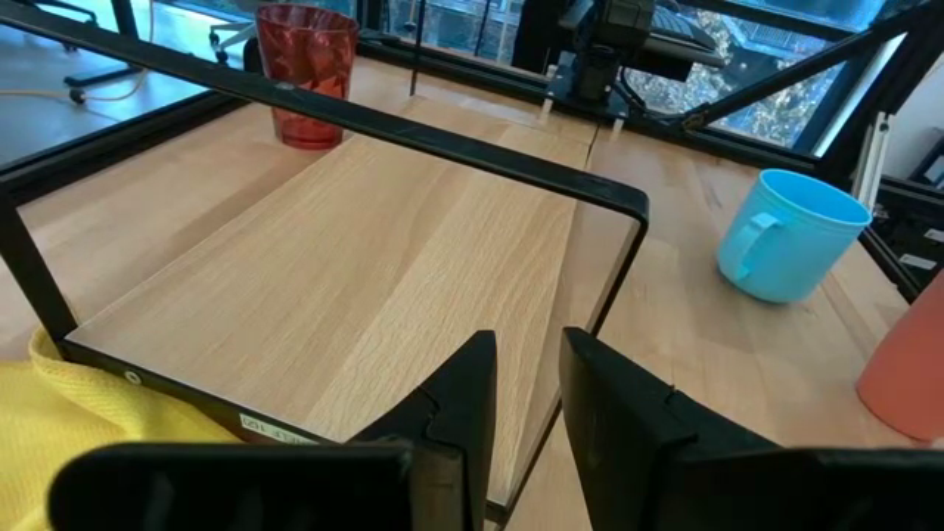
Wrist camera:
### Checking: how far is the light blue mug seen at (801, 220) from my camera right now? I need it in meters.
0.36 meters

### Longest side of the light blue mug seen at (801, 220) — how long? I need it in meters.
0.11 meters

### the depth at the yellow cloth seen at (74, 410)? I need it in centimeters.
20 centimeters

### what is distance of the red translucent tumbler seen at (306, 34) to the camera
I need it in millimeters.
413 millimeters

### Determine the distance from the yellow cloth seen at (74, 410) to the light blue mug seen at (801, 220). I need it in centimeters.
46 centimeters

